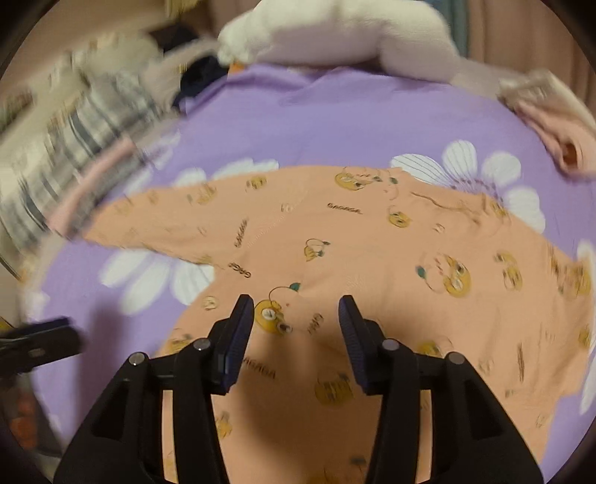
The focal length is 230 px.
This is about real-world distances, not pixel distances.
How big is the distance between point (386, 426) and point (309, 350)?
0.107m

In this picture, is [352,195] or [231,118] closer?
[352,195]

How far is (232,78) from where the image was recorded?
0.355 m

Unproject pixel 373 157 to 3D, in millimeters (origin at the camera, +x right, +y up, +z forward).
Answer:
(96, 112, 269)

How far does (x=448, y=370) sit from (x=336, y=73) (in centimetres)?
42.7

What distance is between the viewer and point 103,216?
0.318m

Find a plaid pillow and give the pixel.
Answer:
(75,123)

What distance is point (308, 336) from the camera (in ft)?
0.500

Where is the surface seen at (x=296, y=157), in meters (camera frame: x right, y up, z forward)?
(-0.003, 0.117, 0.294)

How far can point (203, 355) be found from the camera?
7.2 cm

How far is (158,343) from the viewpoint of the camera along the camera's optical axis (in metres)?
0.170

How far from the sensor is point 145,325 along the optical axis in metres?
0.183

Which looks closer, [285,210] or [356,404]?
[356,404]

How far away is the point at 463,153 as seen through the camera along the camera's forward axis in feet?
0.767

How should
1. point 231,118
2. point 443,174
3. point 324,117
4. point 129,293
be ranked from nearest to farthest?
point 129,293 → point 443,174 → point 324,117 → point 231,118

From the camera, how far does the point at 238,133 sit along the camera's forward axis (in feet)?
1.146

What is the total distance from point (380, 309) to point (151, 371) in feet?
0.483

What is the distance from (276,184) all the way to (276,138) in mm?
118
